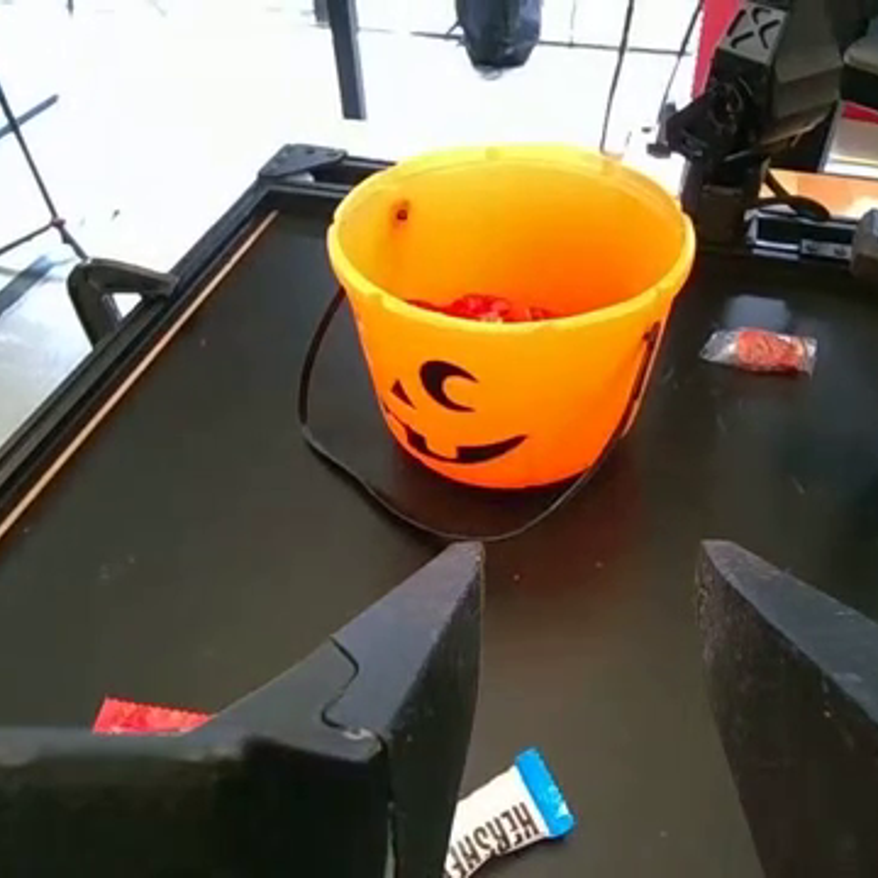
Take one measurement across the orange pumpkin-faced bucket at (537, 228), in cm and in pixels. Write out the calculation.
Actual size ≈ 19.1 cm
Opposite edges: (478, 149), (588, 467)
Size in pixels = √((588 - 478)² + (467 - 149)²) = 336 px
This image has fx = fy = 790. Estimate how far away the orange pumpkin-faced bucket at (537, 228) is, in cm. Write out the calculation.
Distance = focal length · actual size / size in pixels = 790 · 19.1 / 336 = 44.9 cm
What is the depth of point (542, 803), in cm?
31.4
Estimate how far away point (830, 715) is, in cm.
6.6
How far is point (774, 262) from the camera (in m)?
0.58
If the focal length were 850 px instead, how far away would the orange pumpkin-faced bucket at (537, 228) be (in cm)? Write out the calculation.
Distance = focal length · actual size / size in pixels = 850 · 19.1 / 336 = 48.3 cm
